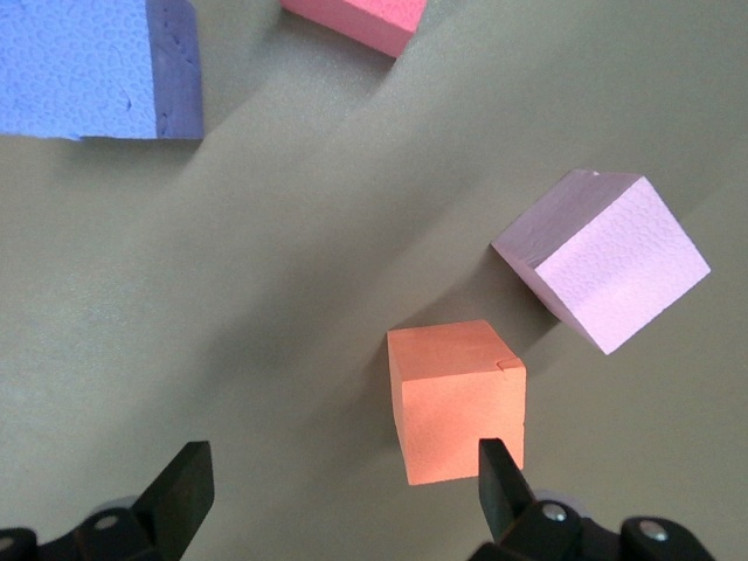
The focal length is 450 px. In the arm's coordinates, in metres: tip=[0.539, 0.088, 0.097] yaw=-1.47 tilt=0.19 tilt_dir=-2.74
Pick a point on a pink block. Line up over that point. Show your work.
Pink block: pixel (601, 250)
Spot straight below the gripper: (345, 333)
Gap right in the picture ≈ 0.113 m
Gap up in the picture ≈ 0.060 m
Picture right, in the arm's axes = (cos(yaw), sin(yaw)) = (cos(-1.47), sin(-1.47)) = (0.101, -0.995)
Picture up, in the arm's axes = (-sin(yaw), cos(yaw)) = (0.995, 0.101)
Move = gap right * picture right + gap up * picture up = 0.113 * (0.101, -0.995) + 0.060 * (0.995, 0.101) = (0.071, -0.106) m
Goal = tip + move = (0.539, 0.088) + (0.071, -0.106) = (0.610, -0.018) m
Distance to move = sqrt(0.071^2 + (-0.106)^2) = 0.128 m
Already lined up (within 0.02 m)? 0.128 >= 0.02, so no
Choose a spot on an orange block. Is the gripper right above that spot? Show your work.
Orange block: pixel (458, 379)
Spot straight below the gripper: (345, 333)
Gap right in the picture ≈ 0.052 m
Gap up in the picture ≈ 0.002 m
Picture right, in the arm's axes = (cos(yaw), sin(yaw)) = (cos(-1.47), sin(-1.47)) = (0.101, -0.995)
Picture up, in the arm's axes = (-sin(yaw), cos(yaw)) = (0.995, 0.101)
Move = gap right * picture right + gap up * picture up = 0.052 * (0.101, -0.995) + 0.002 * (0.995, 0.101) = (0.007, -0.052) m
Goal = tip + move = (0.539, 0.088) + (0.007, -0.052) = (0.546, 0.036) m
Distance to move = sqrt(0.007^2 + (-0.052)^2) = 0.052 m
Lined up (within 0.02 m)? 0.052 >= 0.02, so no
